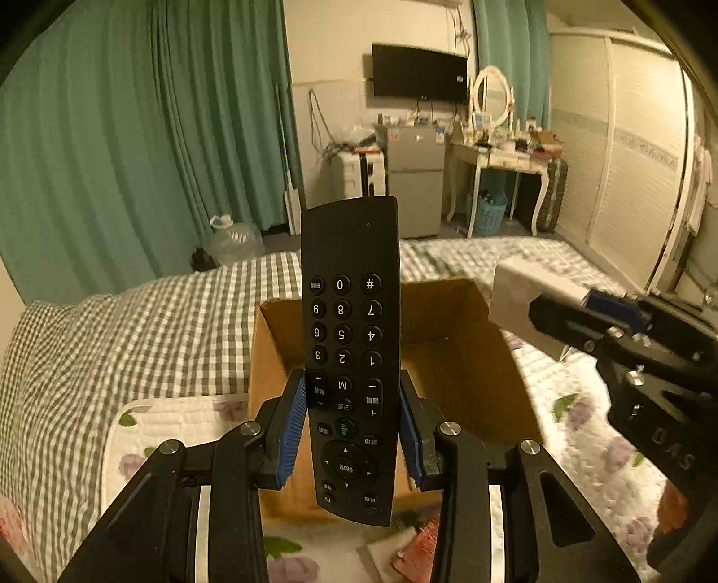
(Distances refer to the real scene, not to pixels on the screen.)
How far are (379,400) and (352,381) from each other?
0.011m

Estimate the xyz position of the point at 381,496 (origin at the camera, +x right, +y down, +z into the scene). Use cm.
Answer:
(1.4, 7.8, 9.4)

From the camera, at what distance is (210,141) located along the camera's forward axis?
4.948ft

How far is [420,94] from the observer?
1.433m

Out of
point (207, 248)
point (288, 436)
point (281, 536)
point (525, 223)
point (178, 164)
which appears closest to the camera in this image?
point (288, 436)

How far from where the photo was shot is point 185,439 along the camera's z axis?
0.779 feet

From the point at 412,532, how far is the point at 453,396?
0.154 m

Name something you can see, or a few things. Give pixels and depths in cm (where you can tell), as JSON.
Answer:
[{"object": "open cardboard box", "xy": [467, 359], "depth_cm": 27.6}, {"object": "checked sheet", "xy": [112, 341], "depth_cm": 32.2}, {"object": "black remote control", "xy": [350, 323]}, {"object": "red card", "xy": [422, 547]}]

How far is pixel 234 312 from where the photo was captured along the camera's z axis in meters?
0.365

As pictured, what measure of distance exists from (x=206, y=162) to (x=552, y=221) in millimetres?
2750

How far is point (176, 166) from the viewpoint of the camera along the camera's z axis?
4.919ft

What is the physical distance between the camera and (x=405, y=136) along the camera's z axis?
4.503 feet

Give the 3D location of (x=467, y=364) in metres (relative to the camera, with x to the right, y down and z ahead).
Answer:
(0.129, 0.062, 0.274)

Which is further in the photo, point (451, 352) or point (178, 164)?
point (178, 164)

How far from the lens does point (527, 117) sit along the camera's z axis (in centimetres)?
150.3

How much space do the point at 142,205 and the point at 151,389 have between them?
1.374m

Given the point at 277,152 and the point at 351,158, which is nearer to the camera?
the point at 351,158

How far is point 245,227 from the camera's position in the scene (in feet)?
4.577
